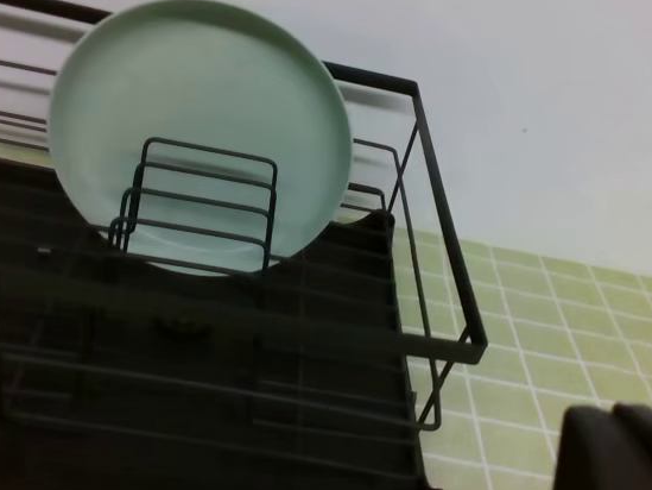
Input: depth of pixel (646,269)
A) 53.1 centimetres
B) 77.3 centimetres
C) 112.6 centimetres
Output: B
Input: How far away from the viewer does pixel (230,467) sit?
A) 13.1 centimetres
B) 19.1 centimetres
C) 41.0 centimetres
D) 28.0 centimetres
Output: C
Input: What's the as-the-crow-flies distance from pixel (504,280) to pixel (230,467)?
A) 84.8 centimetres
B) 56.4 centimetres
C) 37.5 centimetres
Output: C
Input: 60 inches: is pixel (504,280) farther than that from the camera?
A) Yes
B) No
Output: B
